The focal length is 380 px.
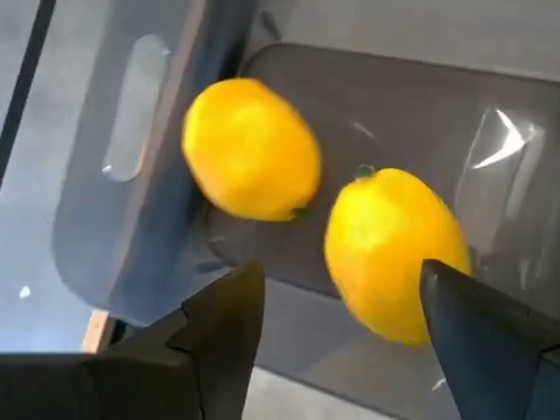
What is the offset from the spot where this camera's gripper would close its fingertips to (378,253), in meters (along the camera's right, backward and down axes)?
(0.014, -0.017, -0.005)

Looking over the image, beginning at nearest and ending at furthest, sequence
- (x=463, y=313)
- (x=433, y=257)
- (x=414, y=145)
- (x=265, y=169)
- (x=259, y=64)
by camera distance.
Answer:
(x=463, y=313) < (x=433, y=257) < (x=265, y=169) < (x=414, y=145) < (x=259, y=64)

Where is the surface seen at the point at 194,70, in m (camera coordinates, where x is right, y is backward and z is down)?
(-0.036, -0.163, -0.059)

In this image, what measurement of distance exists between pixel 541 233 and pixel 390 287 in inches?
3.29

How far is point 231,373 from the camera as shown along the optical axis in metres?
0.076

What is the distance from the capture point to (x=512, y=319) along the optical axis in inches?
2.58

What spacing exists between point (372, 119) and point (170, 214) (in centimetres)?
10.4

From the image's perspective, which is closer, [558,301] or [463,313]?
[463,313]

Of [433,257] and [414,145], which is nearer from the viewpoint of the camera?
[433,257]

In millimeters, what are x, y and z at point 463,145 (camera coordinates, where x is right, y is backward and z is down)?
(85, -167, -30)

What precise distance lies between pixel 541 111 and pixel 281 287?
0.146 metres

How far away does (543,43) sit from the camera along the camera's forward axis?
6.23 inches

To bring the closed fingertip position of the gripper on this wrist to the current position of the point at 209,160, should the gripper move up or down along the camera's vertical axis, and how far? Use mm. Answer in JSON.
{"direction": "up", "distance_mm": 40}

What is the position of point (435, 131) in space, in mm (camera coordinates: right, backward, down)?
(73, -171, -37)

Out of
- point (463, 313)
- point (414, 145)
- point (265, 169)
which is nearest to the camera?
point (463, 313)

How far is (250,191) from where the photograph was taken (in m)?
0.152

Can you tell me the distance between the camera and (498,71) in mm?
164

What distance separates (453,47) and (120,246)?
0.168 metres

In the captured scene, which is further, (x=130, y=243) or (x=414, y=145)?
(x=414, y=145)

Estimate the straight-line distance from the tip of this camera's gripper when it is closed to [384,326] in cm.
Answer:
3.8

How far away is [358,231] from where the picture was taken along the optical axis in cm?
12.9

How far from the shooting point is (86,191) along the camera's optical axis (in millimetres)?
142

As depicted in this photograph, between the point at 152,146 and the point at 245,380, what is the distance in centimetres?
10.5

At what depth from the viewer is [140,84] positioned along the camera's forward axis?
149 mm

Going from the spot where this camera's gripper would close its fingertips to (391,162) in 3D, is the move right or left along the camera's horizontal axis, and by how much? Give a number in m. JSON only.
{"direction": "right", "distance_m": 0.034}

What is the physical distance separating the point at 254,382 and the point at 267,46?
0.577ft

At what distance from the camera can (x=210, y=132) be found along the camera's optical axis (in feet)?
0.499
